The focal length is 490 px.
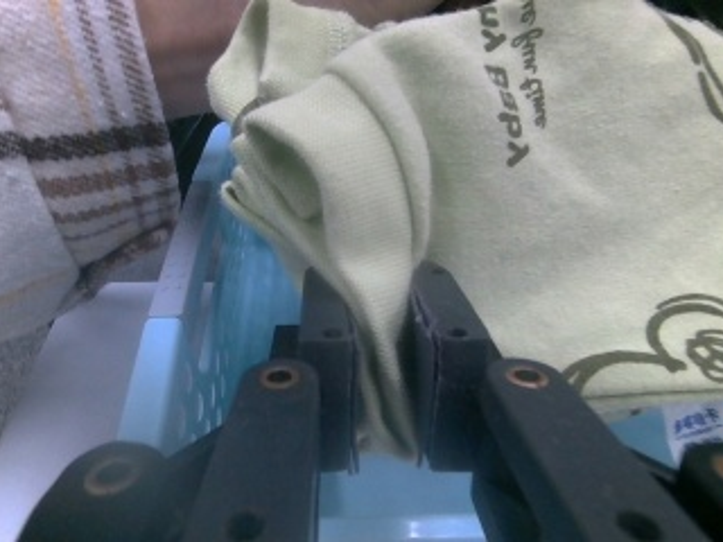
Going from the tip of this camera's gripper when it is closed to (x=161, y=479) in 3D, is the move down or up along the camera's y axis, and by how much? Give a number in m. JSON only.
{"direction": "down", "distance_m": 0.018}

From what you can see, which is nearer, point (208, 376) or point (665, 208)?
point (665, 208)

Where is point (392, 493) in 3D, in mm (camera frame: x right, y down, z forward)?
(12, 92, 203)

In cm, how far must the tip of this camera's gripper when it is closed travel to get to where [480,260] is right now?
2.9

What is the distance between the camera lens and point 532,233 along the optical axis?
0.388 feet

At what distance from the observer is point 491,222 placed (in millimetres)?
119

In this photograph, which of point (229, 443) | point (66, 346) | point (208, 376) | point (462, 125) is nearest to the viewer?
point (229, 443)

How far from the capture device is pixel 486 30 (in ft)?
0.40

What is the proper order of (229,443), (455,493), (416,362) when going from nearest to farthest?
1. (229,443)
2. (416,362)
3. (455,493)

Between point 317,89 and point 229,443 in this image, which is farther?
point 317,89

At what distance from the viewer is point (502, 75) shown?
4.74 inches

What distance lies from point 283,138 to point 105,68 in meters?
0.10

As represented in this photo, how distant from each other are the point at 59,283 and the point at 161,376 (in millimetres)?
73

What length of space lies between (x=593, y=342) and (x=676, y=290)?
0.03 meters

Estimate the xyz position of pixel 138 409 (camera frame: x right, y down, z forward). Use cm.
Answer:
(-5.8, 3.6, 12.4)

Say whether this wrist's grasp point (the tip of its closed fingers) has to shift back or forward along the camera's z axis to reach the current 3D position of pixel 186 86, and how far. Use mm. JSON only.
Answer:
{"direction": "forward", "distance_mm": 57}

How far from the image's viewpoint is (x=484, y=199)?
0.389ft

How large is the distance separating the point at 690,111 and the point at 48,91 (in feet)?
0.59

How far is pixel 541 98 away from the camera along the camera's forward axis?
123 millimetres

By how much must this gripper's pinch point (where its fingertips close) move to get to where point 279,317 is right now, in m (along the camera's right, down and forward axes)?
(-0.048, 0.020, 0.162)

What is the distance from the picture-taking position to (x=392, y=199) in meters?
0.10

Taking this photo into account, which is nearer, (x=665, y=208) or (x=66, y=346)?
(x=665, y=208)

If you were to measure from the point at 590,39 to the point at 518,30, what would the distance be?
1.9 centimetres

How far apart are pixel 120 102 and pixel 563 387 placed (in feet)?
0.50

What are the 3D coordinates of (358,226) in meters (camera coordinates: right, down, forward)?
(-0.001, -0.008, 0.092)

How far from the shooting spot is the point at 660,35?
5.06 inches

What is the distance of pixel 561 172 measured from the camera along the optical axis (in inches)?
4.77
